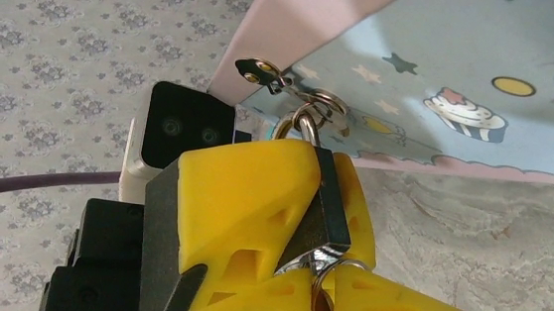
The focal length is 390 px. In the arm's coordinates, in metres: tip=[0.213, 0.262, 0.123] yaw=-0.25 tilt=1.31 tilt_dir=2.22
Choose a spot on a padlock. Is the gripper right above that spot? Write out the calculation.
Padlock: pixel (328, 200)
Where the gripper would land: (323, 287)
Gap right in the image ≈ 0.005 m
Gap up in the image ≈ 0.021 m
Image right, in the arm's axes = (cos(yaw), sin(yaw)) = (cos(-0.25), sin(-0.25)) = (0.969, -0.247)
Image up, in the arm's axes = (-sin(yaw), cos(yaw)) = (0.247, 0.969)
Move = gap right × image right + gap up × image up = 0.005 × (0.969, -0.247) + 0.021 × (0.247, 0.969) = (0.010, 0.019) m
Goal = tip + move = (0.213, 0.262) + (0.010, 0.019) = (0.223, 0.281) m
Distance to move = √(0.010² + 0.019²) = 0.021 m
Lined up (within 0.02 m)? 0.021 ≥ 0.02, so no
